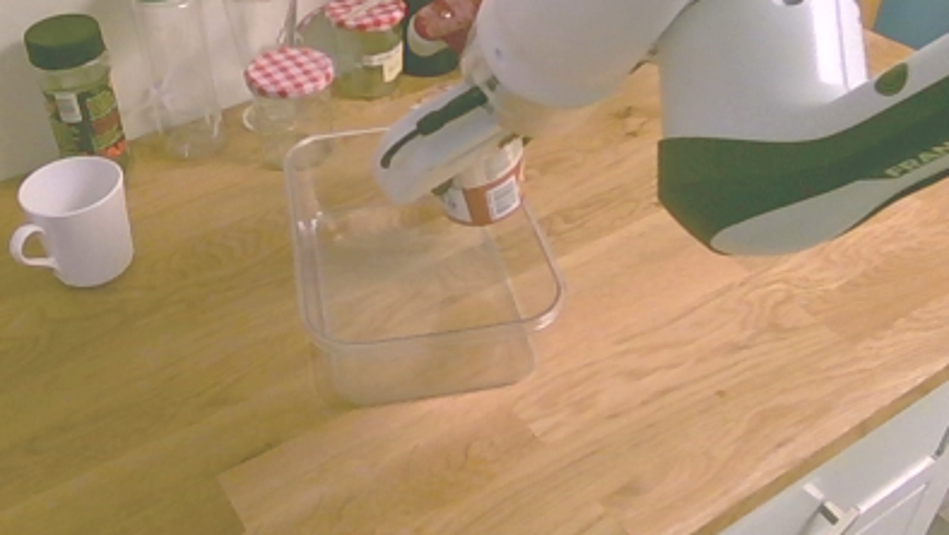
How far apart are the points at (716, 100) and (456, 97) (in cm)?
16.6
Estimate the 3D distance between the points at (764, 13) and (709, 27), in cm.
2.4
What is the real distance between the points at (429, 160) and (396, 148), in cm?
2.3
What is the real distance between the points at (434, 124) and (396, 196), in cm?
6.8
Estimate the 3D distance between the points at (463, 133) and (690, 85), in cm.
14.4
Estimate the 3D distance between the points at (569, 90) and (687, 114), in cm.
6.9
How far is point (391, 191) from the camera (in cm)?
58.3
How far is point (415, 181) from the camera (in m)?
0.560
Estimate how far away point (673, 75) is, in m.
0.453
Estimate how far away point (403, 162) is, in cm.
55.2
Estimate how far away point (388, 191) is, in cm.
58.7
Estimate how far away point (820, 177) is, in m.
0.392
